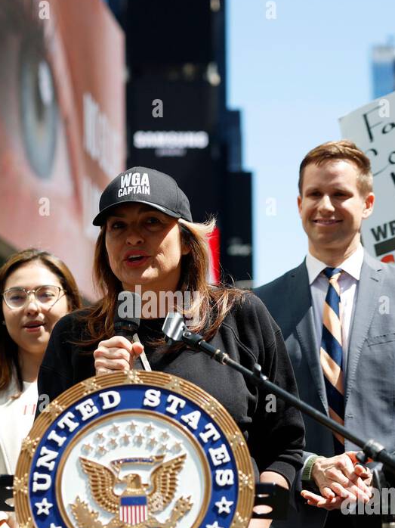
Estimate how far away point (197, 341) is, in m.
3.178
